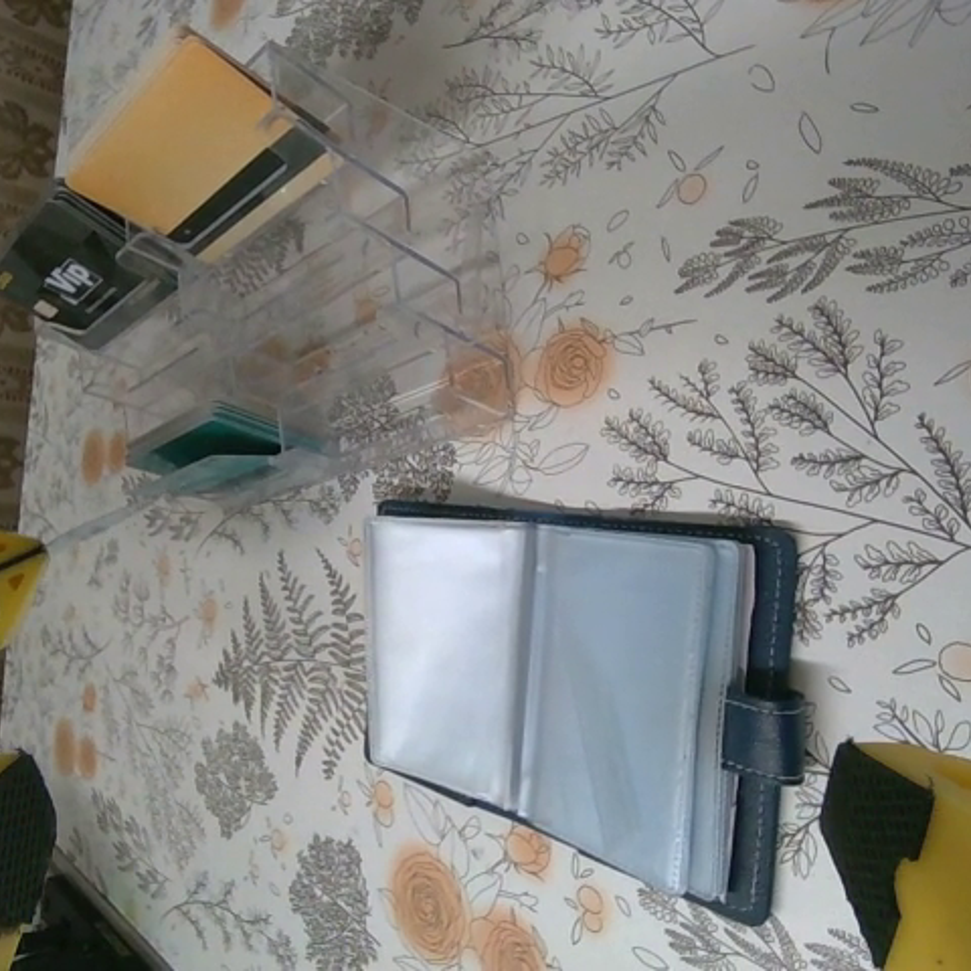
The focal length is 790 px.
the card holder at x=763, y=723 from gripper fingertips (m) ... 0.133
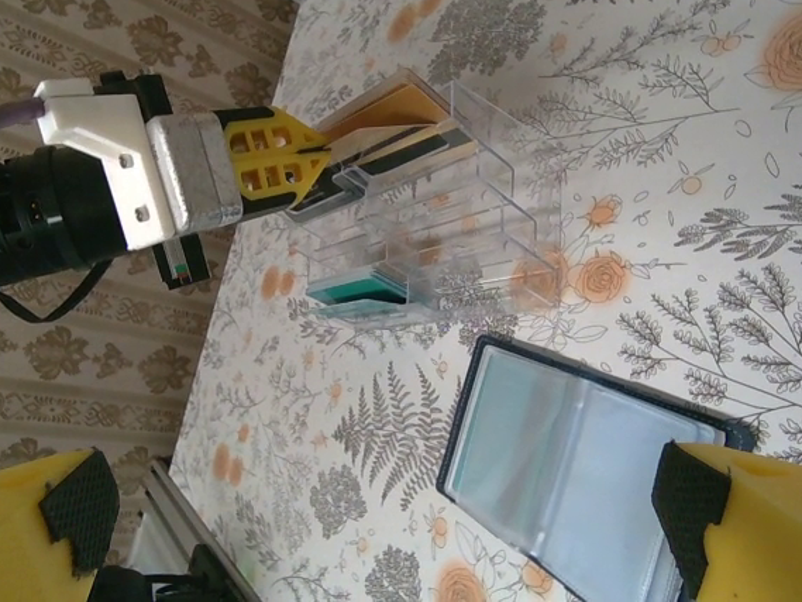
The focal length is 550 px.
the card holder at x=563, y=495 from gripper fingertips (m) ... 0.217
